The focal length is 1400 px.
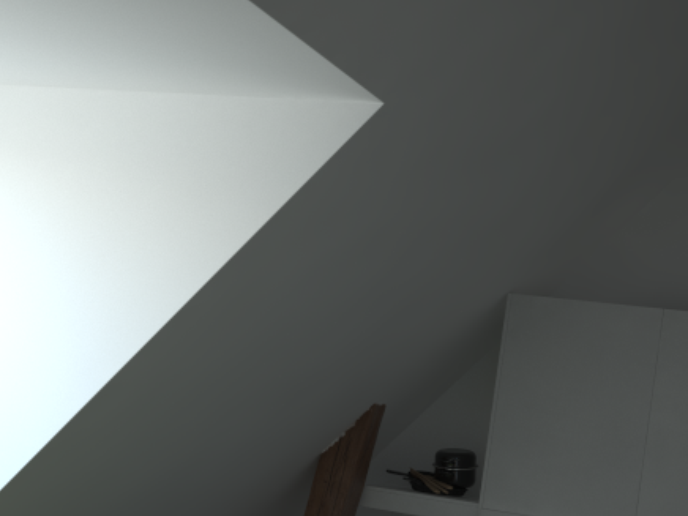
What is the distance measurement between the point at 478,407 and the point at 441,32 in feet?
8.90

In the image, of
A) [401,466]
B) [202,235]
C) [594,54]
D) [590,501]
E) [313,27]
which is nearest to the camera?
[313,27]

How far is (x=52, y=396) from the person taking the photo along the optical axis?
3.74m

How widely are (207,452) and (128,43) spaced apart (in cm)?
173

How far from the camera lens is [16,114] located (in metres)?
3.92

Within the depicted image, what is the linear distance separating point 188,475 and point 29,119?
1375 mm

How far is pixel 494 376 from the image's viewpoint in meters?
5.85

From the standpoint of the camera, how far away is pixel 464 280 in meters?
4.96

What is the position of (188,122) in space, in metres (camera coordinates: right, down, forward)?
(-0.41, -0.35, 3.72)

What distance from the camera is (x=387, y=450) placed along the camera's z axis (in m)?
5.97

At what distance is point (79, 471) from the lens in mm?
4011

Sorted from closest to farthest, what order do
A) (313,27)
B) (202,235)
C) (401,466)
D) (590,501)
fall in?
(313,27), (202,235), (590,501), (401,466)

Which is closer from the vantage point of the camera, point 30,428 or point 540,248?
point 30,428

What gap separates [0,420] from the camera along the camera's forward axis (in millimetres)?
3793

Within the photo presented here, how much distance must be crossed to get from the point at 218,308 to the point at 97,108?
0.63 meters

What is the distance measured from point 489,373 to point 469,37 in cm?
255

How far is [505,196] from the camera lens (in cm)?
459

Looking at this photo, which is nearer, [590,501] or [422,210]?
[422,210]

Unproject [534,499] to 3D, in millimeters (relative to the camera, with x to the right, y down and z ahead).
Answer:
(720, 914, 5243)

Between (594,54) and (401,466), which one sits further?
(401,466)

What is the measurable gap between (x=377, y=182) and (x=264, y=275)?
40 centimetres

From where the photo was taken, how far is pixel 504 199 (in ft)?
15.1

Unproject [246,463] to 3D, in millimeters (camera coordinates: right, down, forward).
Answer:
(-345, 729, 4934)
